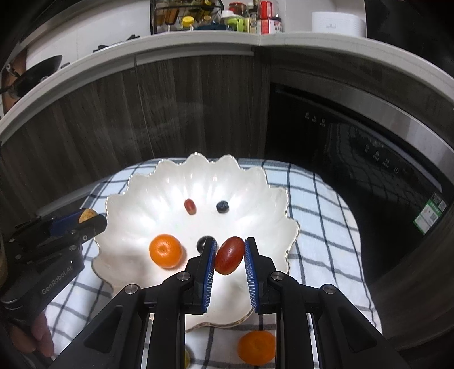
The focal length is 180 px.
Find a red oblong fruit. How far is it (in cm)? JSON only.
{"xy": [229, 257], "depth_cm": 12.4}
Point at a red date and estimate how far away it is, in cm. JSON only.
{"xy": [189, 206], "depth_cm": 29.2}
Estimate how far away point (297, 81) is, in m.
0.374
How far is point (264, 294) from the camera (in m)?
0.071
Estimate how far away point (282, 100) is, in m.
0.461
